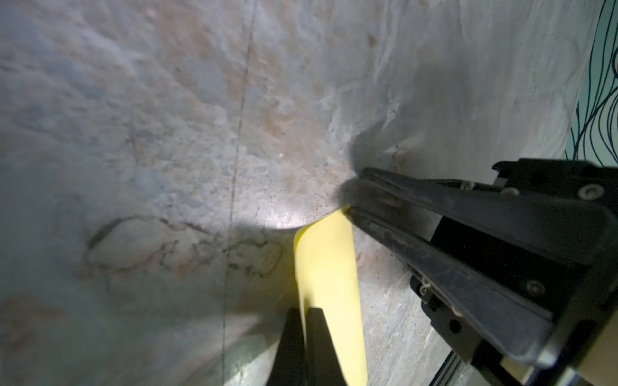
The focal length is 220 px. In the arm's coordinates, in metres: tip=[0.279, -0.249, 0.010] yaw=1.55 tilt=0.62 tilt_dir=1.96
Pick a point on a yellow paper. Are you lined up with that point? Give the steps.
Yellow paper: pixel (324, 256)
Going straight down, the gripper lands at: (299, 311)
Error right in the picture ≈ 0.014 m
Error up in the picture ≈ 0.022 m
Picture right, in the arm's axes = (cos(yaw), sin(yaw)) = (cos(1.55), sin(1.55)) = (0.021, 1.000)
Picture up, in the arm's axes = (-sin(yaw), cos(yaw)) = (-1.000, 0.021)
Move = error right × picture right + error up × picture up = 0.014 × (0.021, 1.000) + 0.022 × (-1.000, 0.021) = (-0.022, 0.014) m
Goal = tip + move = (0.279, -0.249) + (-0.022, 0.014) = (0.257, -0.235) m
Length of the move = √((-0.022)² + 0.014²) = 0.026 m
Lined up (within 0.02 m)? 0.026 ≥ 0.02, so no
